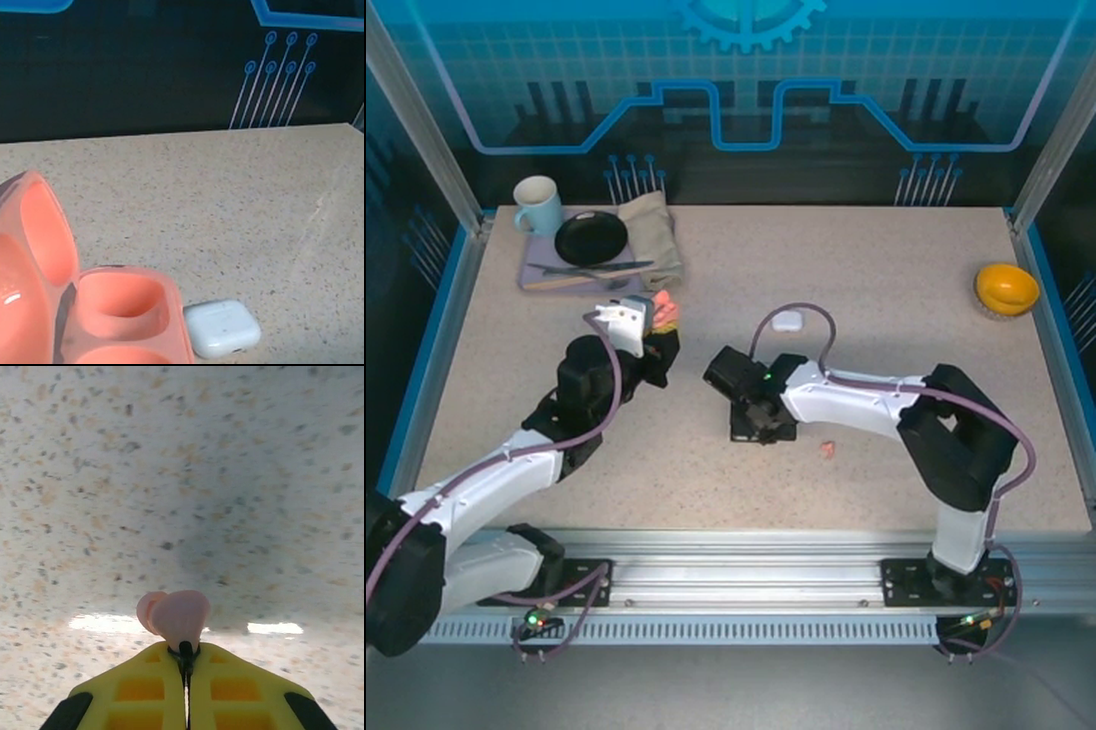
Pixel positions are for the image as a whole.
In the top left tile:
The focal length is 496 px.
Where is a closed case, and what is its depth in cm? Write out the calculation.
Position in the image: (221, 328)
Opposite edges: (217, 301), (229, 353)
Size in pixels = sqrt((229 - 217)**2 + (353 - 301)**2) = 53 px
True size ~ 4.3 cm
Distance from the camera = focal length * true size / size in pixels = 496 * 4.3 / 53 = 40.2 cm
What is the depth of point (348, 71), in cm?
73.4
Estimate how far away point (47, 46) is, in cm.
51.7
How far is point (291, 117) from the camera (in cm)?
74.5
